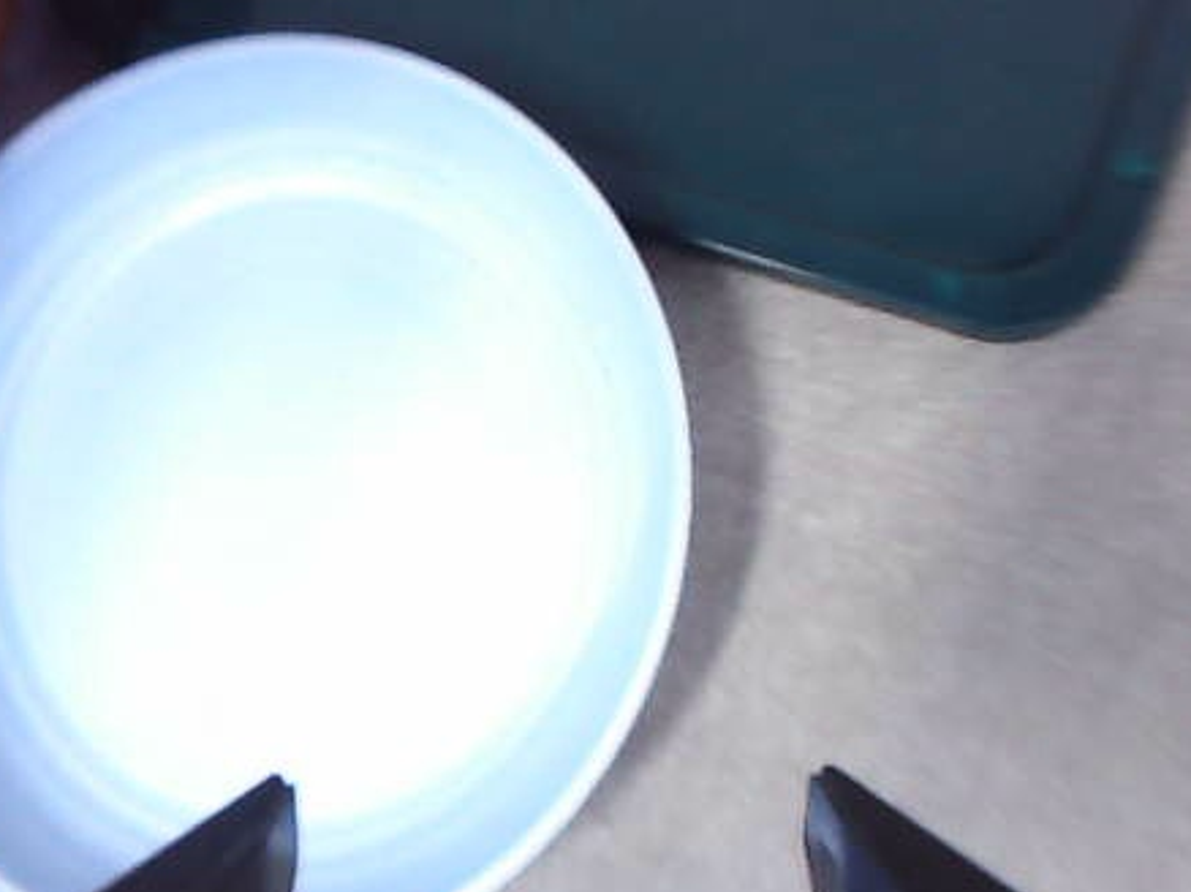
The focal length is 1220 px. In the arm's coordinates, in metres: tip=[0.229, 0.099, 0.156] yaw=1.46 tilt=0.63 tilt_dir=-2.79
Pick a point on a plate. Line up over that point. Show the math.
Plate: pixel (259, 479)
Going straight down, the gripper lands at: (750, 777)
Offset right in the image ≈ -0.112 m
Offset up in the image ≈ 0.066 m
Image right, in the arm's axes = (cos(yaw), sin(yaw)) = (cos(1.46), sin(1.46)) = (0.111, 0.994)
Image up, in the arm's axes = (-sin(yaw), cos(yaw)) = (-0.994, 0.111)
Move = offset right × image right + offset up × image up = -0.112 × (0.111, 0.994) + 0.066 × (-0.994, 0.111) = (-0.078, -0.104) m
New position = tip + move = (0.229, 0.099) + (-0.078, -0.104) = (0.151, -0.005) m
Distance to move = √((-0.078)² + (-0.104)²) = 0.130 m
Lined up already (within 0.02 m)? 0.130 ≥ 0.02, so no
